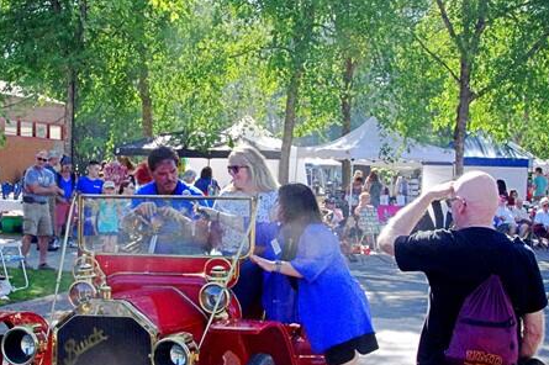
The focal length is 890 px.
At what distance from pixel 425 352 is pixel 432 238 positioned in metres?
0.47

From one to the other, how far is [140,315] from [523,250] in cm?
198

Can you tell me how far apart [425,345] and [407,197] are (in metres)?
27.4

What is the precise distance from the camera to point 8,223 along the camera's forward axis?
20.9 meters

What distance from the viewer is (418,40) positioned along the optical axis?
2556 cm

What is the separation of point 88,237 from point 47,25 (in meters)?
16.3

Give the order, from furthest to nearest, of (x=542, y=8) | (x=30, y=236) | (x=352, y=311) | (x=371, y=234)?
(x=542, y=8)
(x=371, y=234)
(x=30, y=236)
(x=352, y=311)

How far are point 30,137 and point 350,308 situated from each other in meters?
35.8

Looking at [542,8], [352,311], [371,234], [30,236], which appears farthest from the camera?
[542,8]

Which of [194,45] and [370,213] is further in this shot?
[194,45]

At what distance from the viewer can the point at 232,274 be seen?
17.2 ft

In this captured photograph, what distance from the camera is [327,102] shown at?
27344mm

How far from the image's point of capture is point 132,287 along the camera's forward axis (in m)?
5.20

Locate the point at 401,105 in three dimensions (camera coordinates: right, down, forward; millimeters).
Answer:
(3558, -2165, 25404)

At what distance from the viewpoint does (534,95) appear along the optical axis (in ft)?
79.3

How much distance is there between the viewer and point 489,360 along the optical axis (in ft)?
11.2

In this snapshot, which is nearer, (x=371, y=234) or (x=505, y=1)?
(x=371, y=234)

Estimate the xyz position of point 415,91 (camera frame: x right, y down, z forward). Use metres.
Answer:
(3.93, -2.54, 25.37)

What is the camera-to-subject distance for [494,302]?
11.4 ft

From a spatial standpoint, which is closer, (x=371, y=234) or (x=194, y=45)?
(x=371, y=234)

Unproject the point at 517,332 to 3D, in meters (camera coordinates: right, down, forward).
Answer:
(0.94, 0.58, 3.53)

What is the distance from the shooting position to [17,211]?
23.8 meters

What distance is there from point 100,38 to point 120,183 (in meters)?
5.68
